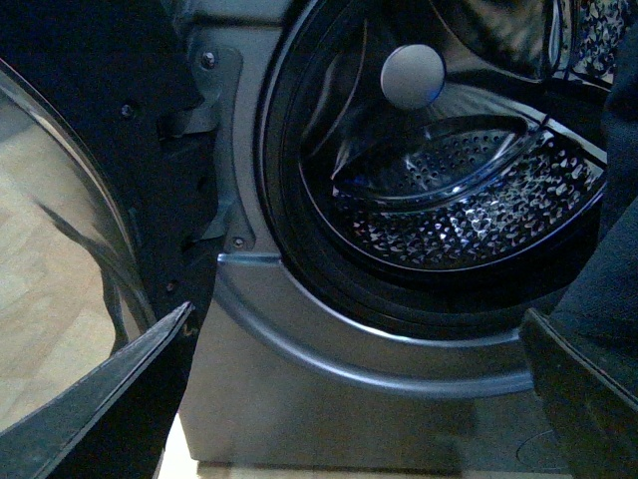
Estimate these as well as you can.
### Compute the depth of the door seen at 91,100 in camera coordinates.
19 cm

### Depth to the spot at pixel 444,35, please.
64 cm

### Which is nearer to us in this shot, the spot at pixel 120,404 or the spot at pixel 485,189?
The spot at pixel 120,404

